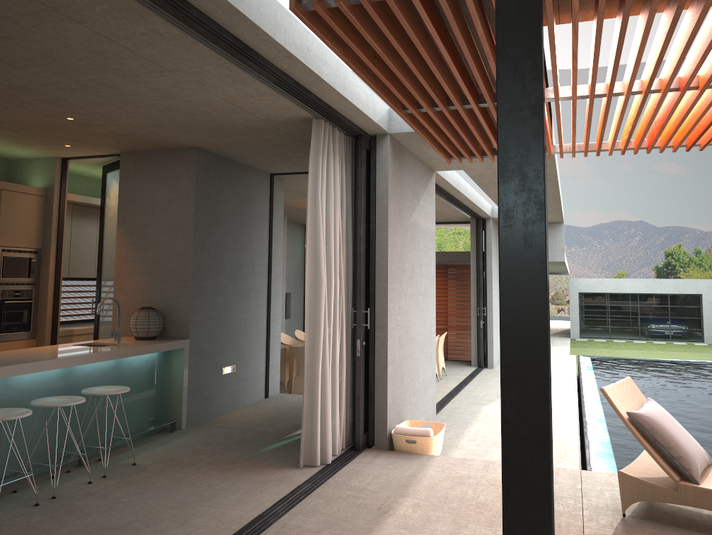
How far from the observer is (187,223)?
6685 millimetres

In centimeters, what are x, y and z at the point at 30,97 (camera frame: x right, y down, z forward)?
(-259, -135, 488)

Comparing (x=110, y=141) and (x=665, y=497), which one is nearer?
(x=665, y=497)

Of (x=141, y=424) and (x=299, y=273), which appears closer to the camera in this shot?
(x=141, y=424)

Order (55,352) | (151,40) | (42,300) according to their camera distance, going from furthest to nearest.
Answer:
(42,300) > (55,352) > (151,40)

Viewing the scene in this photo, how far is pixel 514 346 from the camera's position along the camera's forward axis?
166 cm

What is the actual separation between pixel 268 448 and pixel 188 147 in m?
3.22

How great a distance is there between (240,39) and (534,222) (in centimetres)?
261

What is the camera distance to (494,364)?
13827mm

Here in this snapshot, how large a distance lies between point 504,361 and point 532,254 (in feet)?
0.95

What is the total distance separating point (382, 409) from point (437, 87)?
3.11m

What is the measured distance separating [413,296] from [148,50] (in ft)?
13.1

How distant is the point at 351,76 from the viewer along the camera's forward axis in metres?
4.93

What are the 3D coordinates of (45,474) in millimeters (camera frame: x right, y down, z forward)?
(-2423, 1605, 5038)

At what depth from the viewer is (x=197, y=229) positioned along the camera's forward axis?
6.72 metres

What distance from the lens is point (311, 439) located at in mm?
5318

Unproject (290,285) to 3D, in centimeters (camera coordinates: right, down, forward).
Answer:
(-159, 44, 1526)

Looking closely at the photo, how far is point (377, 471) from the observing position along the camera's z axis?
17.3 feet

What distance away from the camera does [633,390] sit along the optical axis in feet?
15.8

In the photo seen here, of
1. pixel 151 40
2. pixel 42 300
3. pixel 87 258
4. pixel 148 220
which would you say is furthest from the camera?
pixel 87 258

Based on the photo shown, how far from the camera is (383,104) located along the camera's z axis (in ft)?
19.0

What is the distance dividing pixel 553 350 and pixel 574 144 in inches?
760

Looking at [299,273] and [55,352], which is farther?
[299,273]
